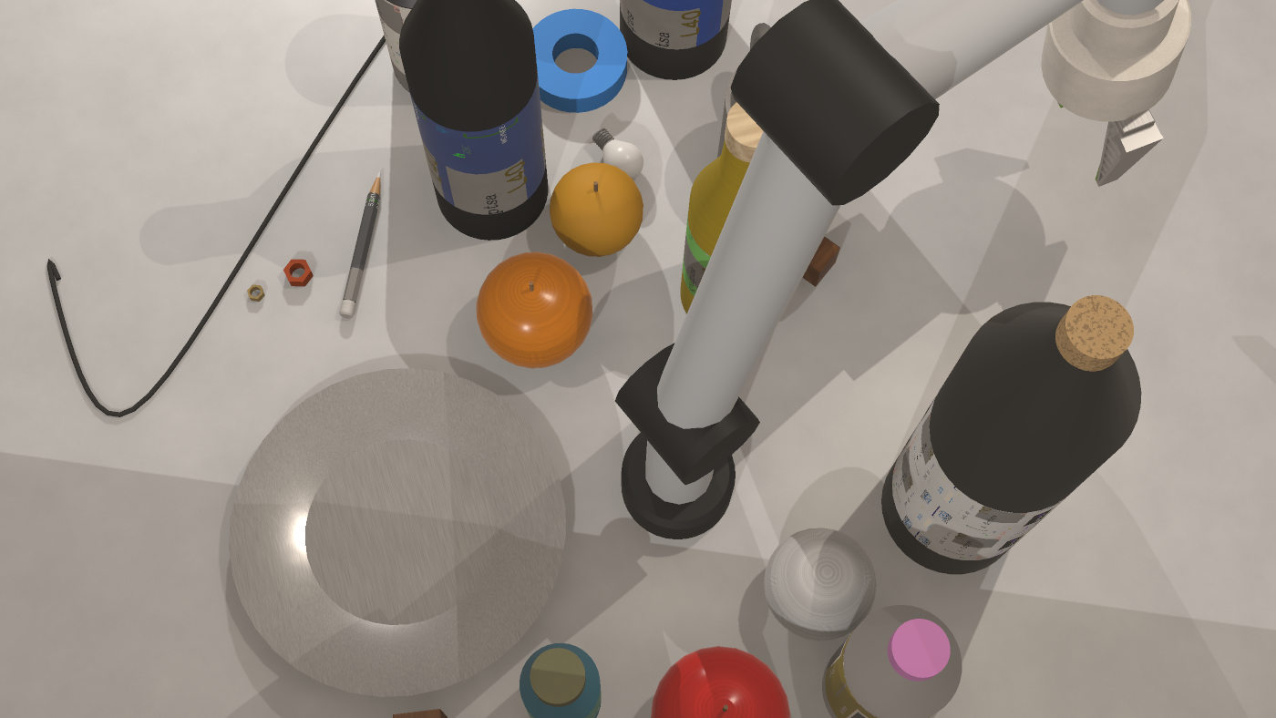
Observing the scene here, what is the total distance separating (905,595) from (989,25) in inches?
17.26

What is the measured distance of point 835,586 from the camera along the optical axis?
0.863 meters

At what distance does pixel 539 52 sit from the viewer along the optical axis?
1.036 m

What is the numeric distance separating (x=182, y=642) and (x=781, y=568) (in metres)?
0.366

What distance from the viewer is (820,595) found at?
0.863 m

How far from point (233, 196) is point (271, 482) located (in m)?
0.209

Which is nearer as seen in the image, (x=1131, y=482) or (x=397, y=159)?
(x=1131, y=482)

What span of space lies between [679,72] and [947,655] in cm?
46.5

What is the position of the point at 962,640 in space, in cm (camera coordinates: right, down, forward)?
(19.8, 17.2, 91.9)

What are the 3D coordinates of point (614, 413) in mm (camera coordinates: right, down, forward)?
(-15, 35, 967)

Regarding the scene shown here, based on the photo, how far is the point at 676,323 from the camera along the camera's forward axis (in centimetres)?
98.9

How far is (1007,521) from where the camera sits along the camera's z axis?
2.643 ft

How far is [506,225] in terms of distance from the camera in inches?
38.97

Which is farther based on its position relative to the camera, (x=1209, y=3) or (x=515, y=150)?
(x=1209, y=3)

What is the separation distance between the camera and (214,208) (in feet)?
3.323

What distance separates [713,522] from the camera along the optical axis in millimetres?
924

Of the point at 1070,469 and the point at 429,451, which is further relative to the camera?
the point at 429,451
